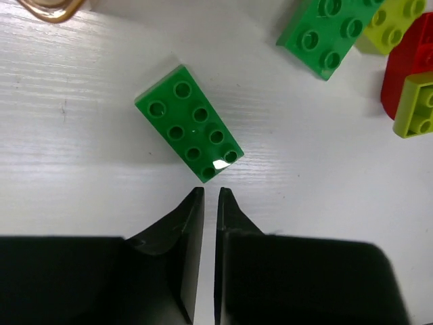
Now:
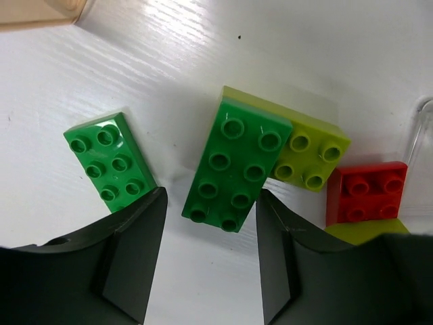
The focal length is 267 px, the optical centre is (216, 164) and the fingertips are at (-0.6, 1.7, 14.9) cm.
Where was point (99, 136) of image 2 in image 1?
[177, 89]
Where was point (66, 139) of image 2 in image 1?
[139, 108]
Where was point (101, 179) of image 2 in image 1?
[184, 138]
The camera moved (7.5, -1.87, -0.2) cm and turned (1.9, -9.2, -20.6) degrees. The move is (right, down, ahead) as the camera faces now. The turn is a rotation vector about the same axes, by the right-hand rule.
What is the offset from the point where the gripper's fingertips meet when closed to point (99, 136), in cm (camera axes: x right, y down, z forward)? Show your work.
Match in image 1: (177, 89)
Lens distortion: small
Corrected for the turn = (177, 89) rotated by (-1.9, 9.2, 20.6) degrees = (246, 97)
Disparity in x = 246 − 99 = 147 px
Pixels from centre = 246 − 216 = 30 px
Depth = (focal length × move right − pixels from centre × move ahead) / disparity = (267 × 7.5 − 30 × (-0.2)) / 147 = (2002.5 − (-6)) / 147 = 2008.5 / 147 = 13.7 cm
Right of the camera = (x − centre x) × depth / focal length = (99 − 216) × 13.7 / 267 = -6.0 cm
Down from the camera = (y − centre y) × depth / focal length = (136 − 164) × 13.7 / 267 = -1.4 cm
From the fingertips = (right, down, depth) − fingertips = (-6.0, -1.4, 13.7) − (-0.6, 1.7, 14.9) = (-5.4, -3.1, -1.2) cm
Is that point where the fingertips would close? no
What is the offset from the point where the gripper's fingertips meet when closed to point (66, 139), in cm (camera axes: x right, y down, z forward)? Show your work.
Match in image 1: (139, 108)
Lens distortion: small
Corrected for the turn = (139, 108) rotated by (-1.9, 9.2, 20.6) degrees = (205, 103)
Disparity in x = 205 − 66 = 139 px
Pixels from centre = 205 − 216 = -11 px
Depth = (focal length × move right − pixels from centre × move ahead) / disparity = (267 × 7.5 − (-11) × (-0.2)) / 139 = (2002.5 − 2.2) / 139 = 2000.3 / 139 = 14.4 cm
Right of the camera = (x − centre x) × depth / focal length = (66 − 216) × 14.4 / 267 = -8.1 cm
Down from the camera = (y − centre y) × depth / focal length = (139 − 164) × 14.4 / 267 = -1.3 cm
From the fingertips = (right, down, depth) − fingertips = (-8.1, -1.3, 14.4) − (-0.6, 1.7, 14.9) = (-7.5, -3.0, -0.5) cm
Is that point where the fingertips would close? no
